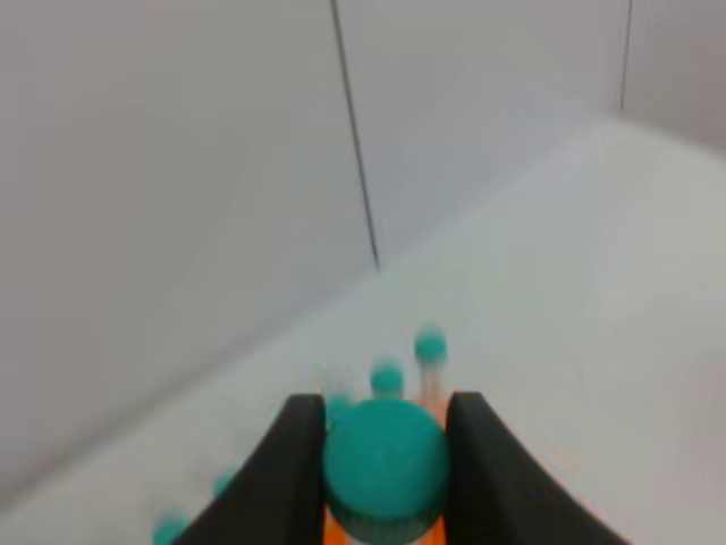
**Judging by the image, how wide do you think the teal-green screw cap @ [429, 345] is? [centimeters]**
Probably around 2.8 centimeters.

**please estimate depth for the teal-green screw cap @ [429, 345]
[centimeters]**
About 61.6 centimeters from the camera.

